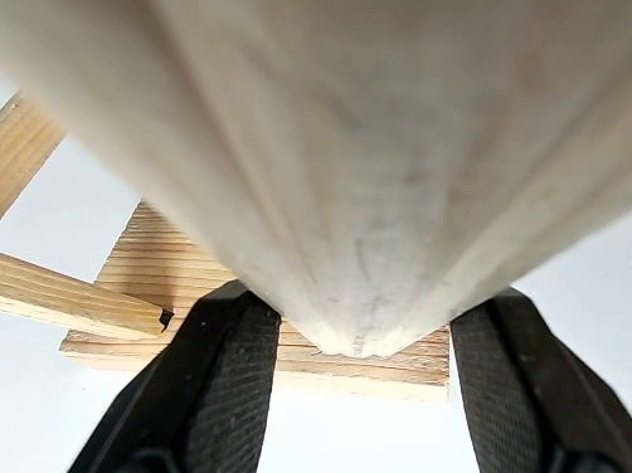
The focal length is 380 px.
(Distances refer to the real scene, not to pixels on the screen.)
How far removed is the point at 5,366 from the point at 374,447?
22.3cm

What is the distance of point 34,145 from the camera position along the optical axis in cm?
17.0

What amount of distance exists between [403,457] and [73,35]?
19.7 centimetres

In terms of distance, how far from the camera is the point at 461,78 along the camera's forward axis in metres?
0.036

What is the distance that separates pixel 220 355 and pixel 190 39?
47 millimetres

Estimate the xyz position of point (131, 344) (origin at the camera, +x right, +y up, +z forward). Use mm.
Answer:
(-78, -46, 169)

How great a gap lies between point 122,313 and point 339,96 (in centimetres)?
16.0

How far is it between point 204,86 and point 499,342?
58 millimetres

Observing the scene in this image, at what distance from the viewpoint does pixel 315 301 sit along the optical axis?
2.79 inches

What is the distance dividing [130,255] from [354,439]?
14.1 centimetres

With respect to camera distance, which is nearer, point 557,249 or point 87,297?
point 557,249

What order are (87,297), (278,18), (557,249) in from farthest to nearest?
(87,297)
(557,249)
(278,18)

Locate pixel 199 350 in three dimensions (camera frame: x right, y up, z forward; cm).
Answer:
(-1.9, -1.9, 6.5)

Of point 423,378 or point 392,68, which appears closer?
point 392,68

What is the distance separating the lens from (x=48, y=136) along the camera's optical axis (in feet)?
0.567

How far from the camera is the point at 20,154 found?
165 millimetres

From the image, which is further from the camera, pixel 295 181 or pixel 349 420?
pixel 349 420

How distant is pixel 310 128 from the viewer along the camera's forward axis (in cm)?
4.1

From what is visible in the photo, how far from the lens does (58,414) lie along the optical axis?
220 millimetres

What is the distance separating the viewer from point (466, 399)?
7.9 centimetres

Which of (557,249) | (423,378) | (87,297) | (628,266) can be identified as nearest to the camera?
(557,249)

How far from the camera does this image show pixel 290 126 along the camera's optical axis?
0.136 ft

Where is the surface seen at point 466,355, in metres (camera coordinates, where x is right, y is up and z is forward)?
(0.032, -0.025, 0.077)
